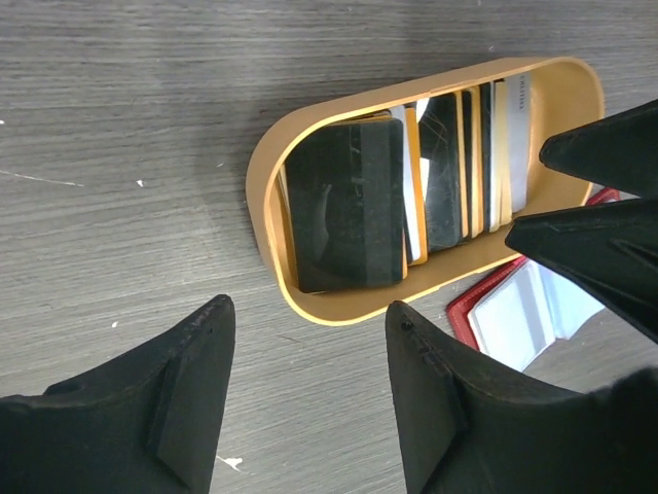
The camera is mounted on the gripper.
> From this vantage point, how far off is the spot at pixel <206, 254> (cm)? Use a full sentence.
The spot at pixel <206, 254> lies at roughly 22.1 cm from the camera.
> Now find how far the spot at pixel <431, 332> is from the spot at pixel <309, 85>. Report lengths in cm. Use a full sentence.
The spot at pixel <431, 332> lies at a distance from the spot at pixel <309, 85> of about 14.6 cm.
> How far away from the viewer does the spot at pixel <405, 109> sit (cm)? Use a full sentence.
The camera depth at the spot at pixel <405, 109> is 20.5 cm.
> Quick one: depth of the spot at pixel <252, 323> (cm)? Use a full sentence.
Looking through the camera, the spot at pixel <252, 323> is about 24.7 cm away.
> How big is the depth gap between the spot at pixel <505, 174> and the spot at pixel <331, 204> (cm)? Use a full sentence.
Taking the spot at pixel <331, 204> as the reference, the spot at pixel <505, 174> is farther away by 4.6 cm.
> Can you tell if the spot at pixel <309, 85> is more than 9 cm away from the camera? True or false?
true
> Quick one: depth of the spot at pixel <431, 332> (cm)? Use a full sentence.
Measured from the camera, the spot at pixel <431, 332> is 10.5 cm away.
